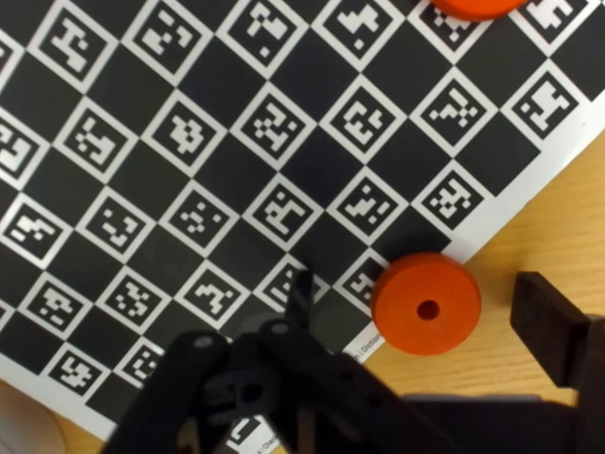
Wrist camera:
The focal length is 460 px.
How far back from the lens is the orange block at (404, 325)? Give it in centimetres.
15.4 centimetres
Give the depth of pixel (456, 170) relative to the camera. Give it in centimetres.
14.7 centimetres
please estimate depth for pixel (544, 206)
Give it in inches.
6.1 inches
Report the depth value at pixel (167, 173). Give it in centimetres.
15.3 centimetres
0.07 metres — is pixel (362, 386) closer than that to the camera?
no
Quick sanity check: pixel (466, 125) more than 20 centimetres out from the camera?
no
